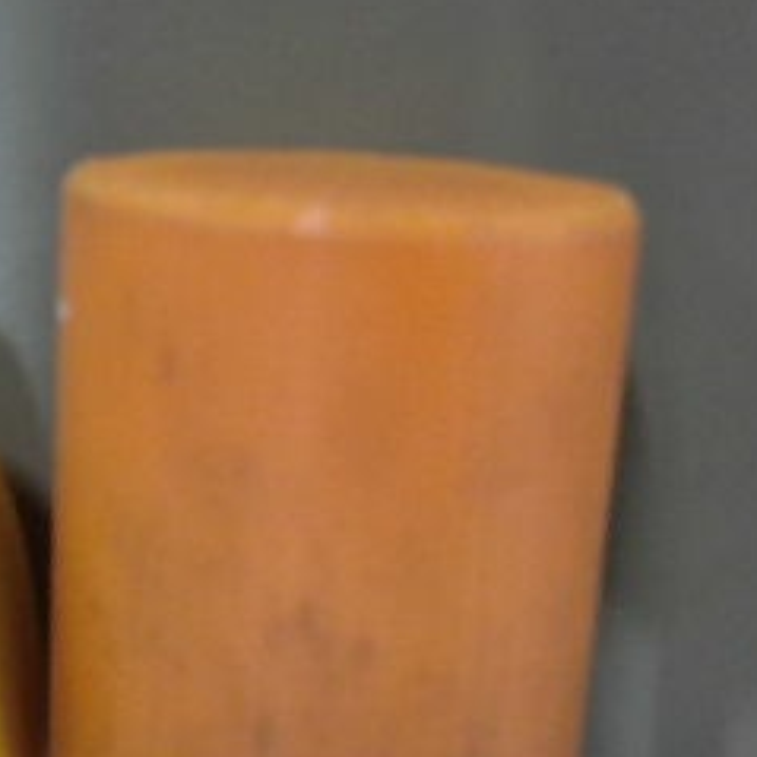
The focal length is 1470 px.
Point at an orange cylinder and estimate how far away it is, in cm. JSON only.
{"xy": [343, 362], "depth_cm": 10.3}
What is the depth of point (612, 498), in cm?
15.4
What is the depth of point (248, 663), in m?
0.109
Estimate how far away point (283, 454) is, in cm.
10.5
